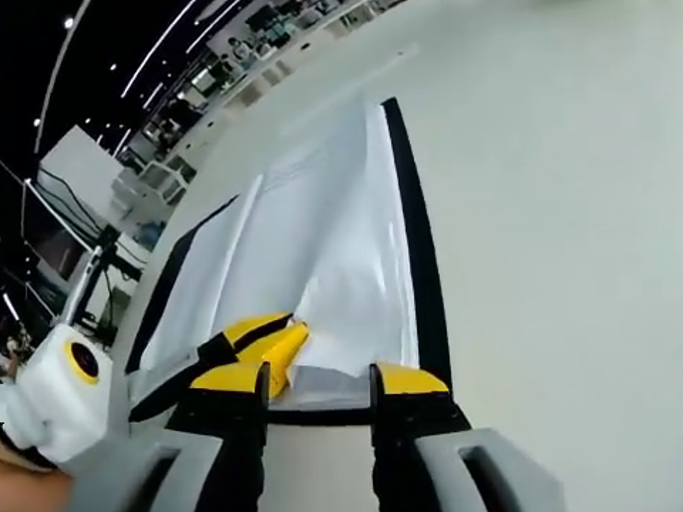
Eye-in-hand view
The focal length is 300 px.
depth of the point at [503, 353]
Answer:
Close to 11.5 centimeters.
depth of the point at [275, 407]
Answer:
Close to 16.5 centimeters.
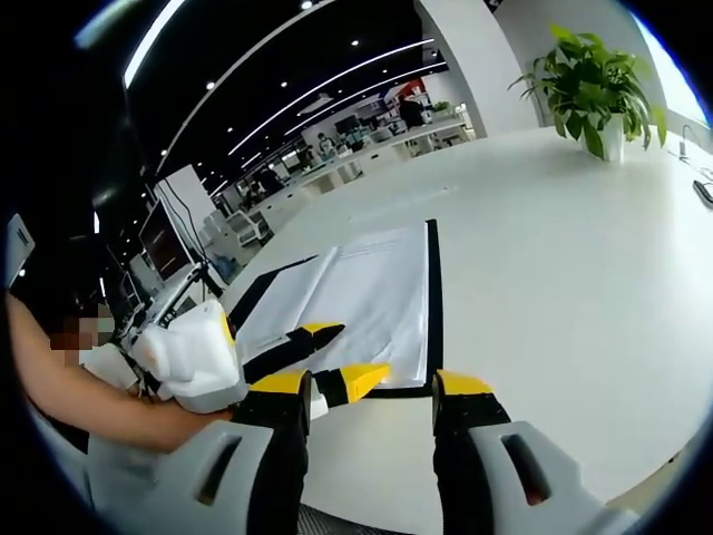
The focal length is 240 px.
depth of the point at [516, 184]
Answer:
Close to 38.6 centimeters.
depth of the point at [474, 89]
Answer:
Close to 174.8 centimeters.
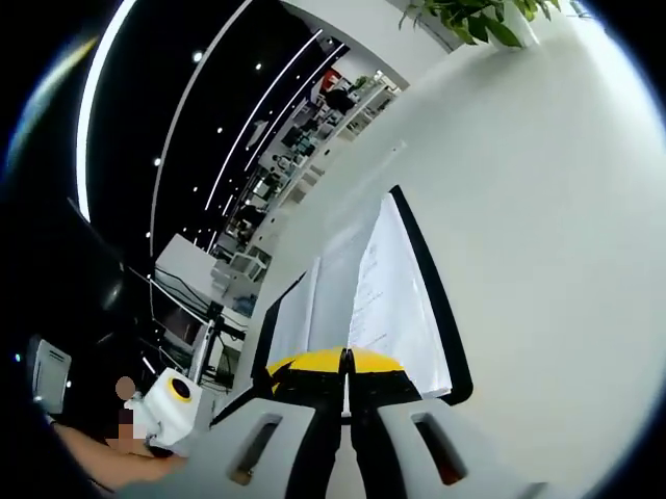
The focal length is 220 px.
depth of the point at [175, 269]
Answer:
Close to 343.4 centimeters.
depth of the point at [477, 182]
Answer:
Close to 19.8 centimeters.
